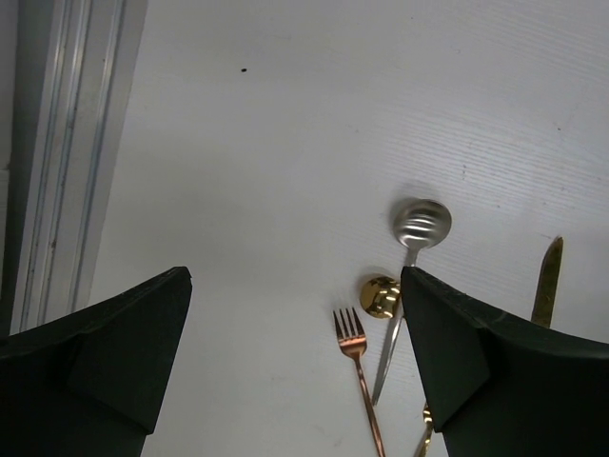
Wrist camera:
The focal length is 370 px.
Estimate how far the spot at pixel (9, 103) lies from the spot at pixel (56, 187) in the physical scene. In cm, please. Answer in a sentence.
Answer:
As the crow flies, the spot at pixel (56, 187) to the spot at pixel (9, 103) is 10.9 cm.
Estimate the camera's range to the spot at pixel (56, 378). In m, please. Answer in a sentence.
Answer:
Relative to the camera, the spot at pixel (56, 378) sits at a depth of 0.071 m.
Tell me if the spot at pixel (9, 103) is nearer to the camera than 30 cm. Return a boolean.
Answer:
false
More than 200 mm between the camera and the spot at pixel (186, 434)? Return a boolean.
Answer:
true
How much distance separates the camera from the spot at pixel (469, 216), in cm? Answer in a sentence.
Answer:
The spot at pixel (469, 216) sits 33.4 cm from the camera.
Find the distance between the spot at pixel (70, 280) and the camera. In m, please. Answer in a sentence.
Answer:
Measured from the camera, the spot at pixel (70, 280) is 0.385 m away.
